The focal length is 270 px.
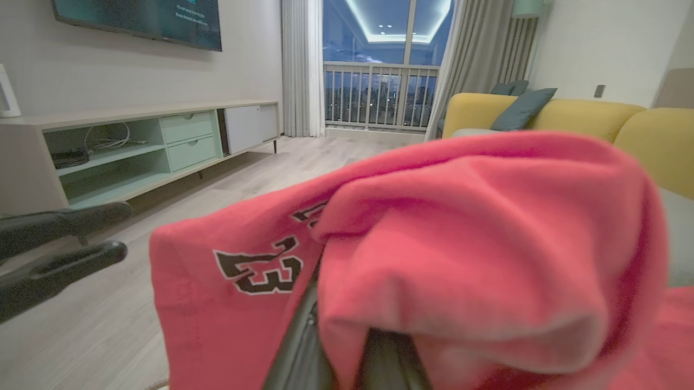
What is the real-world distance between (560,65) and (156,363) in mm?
3818

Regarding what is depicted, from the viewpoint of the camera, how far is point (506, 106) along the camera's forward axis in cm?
266.8

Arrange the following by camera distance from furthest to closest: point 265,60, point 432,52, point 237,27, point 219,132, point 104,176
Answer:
point 432,52 > point 265,60 > point 237,27 > point 219,132 > point 104,176

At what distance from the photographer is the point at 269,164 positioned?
2.47 meters

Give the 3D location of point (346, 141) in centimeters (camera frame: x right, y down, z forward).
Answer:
(1.0, -74.3, 375.7)

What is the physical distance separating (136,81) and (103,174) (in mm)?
565

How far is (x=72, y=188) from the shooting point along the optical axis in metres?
1.23

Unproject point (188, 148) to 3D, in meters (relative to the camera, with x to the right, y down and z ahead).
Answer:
(-0.935, -0.277, 1.600)

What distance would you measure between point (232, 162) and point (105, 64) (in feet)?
4.00

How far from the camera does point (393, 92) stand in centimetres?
408.6

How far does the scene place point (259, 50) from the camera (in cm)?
293.7

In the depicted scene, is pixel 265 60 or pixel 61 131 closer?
pixel 61 131

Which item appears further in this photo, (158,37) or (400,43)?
(400,43)

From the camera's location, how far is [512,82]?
326.6 centimetres

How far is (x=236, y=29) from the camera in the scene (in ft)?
8.10

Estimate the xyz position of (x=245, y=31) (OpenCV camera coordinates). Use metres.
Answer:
(-0.988, -1.614, 2.620)

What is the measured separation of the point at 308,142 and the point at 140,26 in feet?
7.27

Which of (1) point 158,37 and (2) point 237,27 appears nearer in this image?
(1) point 158,37

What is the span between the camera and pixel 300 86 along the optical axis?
3.64 m

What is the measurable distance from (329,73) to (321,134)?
0.94 metres

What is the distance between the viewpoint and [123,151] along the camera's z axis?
124.2 cm

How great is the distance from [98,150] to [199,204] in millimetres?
532

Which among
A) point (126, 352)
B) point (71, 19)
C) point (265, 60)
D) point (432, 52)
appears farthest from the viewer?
point (432, 52)
